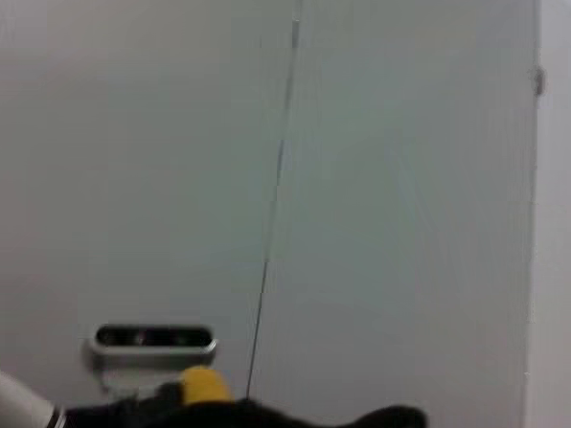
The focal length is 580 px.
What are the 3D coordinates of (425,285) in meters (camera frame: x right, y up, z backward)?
(0.200, -0.102, -0.821)

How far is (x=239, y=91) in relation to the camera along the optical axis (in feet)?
2.769

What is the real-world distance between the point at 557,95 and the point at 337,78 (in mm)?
347

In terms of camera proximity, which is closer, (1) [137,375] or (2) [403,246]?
(1) [137,375]

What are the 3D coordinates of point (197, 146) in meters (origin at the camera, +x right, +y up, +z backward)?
(-0.121, 0.093, -0.808)

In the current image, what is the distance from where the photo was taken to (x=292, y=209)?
0.813 meters

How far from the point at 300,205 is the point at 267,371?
0.753ft

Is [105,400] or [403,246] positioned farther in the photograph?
[403,246]

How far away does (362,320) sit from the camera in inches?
31.10

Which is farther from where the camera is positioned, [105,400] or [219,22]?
[219,22]

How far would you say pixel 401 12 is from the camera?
944mm

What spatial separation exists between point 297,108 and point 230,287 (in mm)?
283

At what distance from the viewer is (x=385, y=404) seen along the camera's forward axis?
76.3 centimetres

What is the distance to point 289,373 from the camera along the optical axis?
2.475 feet

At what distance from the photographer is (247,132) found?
830 millimetres

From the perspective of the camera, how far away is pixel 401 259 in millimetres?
825

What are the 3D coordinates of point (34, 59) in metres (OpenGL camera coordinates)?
(-0.332, 0.204, -0.784)

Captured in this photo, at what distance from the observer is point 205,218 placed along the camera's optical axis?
0.784 meters

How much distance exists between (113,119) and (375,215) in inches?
15.19

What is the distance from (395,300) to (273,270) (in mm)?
176

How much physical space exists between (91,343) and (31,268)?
0.118m
